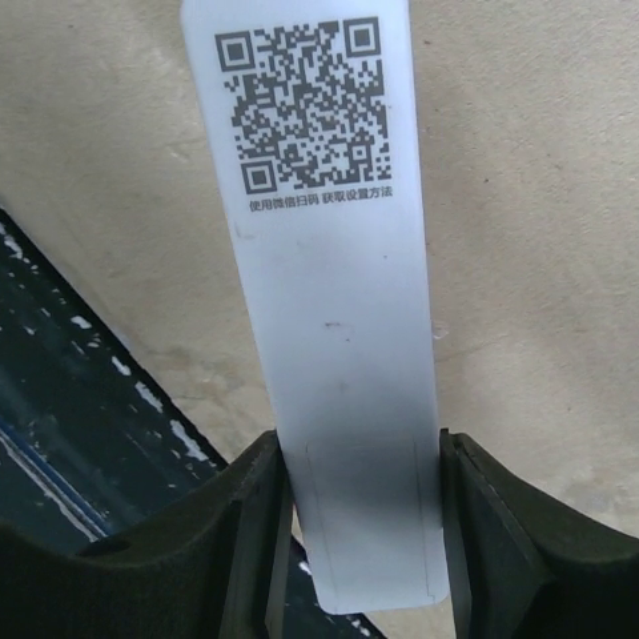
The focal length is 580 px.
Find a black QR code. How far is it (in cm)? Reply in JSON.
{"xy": [305, 83], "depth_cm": 9.0}
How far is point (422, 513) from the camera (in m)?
0.133
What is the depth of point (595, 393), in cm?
18.4
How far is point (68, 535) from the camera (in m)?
0.235
